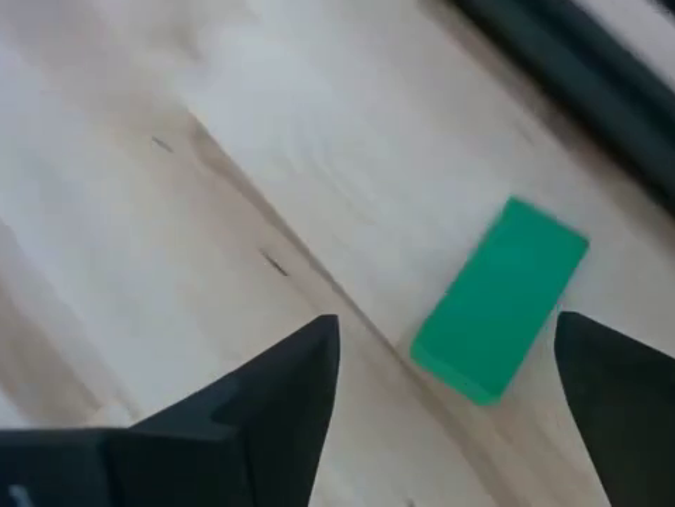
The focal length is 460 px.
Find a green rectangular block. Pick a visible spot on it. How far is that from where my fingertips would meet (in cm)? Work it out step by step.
Where the fingertips would meet: at (448, 333), depth ≈ 10.9 cm
Green rectangular block: at (499, 299), depth ≈ 13.5 cm
Forward = object depth - fingertip depth = 13.5 - 10.9 = 2.6 cm
Right of the fingertips ≈ 1.8 cm
Down from the fingertips ≈ -0.6 cm
Total distance = √(forward² + right² + down²) = √(2.6² + 1.8² + (-0.6)²) = 3.2 cm
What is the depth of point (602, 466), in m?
0.085
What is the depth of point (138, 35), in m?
0.176
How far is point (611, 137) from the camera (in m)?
0.137
